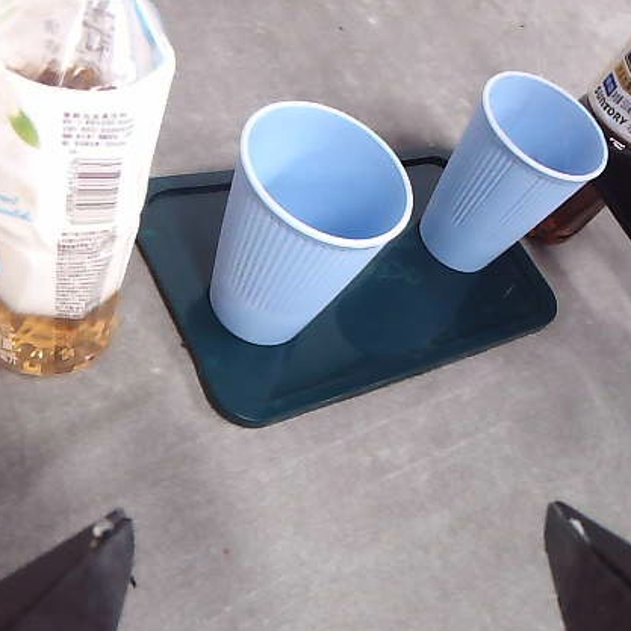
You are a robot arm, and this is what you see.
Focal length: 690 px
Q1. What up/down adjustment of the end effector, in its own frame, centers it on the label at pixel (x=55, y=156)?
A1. up 5.6 centimeters

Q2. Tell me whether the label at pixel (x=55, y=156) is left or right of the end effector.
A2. left

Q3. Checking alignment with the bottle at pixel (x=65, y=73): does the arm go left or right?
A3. left

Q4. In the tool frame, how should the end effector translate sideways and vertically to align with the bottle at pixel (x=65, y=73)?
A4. left 8.0 centimeters, then up 7.9 centimeters

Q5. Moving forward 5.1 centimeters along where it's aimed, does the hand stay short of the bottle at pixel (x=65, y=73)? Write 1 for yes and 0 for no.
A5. 1

